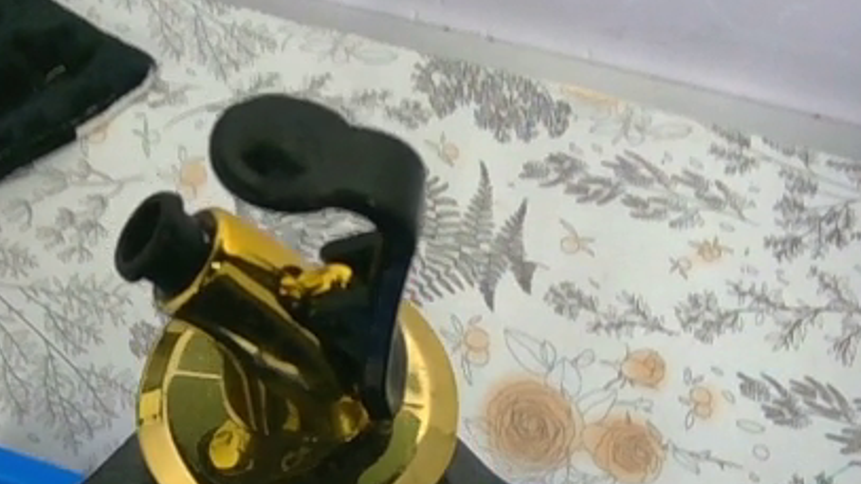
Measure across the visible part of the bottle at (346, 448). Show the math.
Physical size ≈ 3.6 cm
Opposite edges: (150, 468), (455, 438)
Size in pixels = √((455 - 150)² + (468 - 438)²) = 306 px
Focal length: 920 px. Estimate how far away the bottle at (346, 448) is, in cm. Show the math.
Depth = focal length · physical size / size in pixels = 920 · 3.6 / 306 = 10.8 cm
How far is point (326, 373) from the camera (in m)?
0.096
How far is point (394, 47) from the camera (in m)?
0.473
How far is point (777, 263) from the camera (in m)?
0.417
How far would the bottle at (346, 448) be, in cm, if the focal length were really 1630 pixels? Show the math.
Depth = focal length · physical size / size in pixels = 1630 · 3.6 / 306 = 19.2 cm
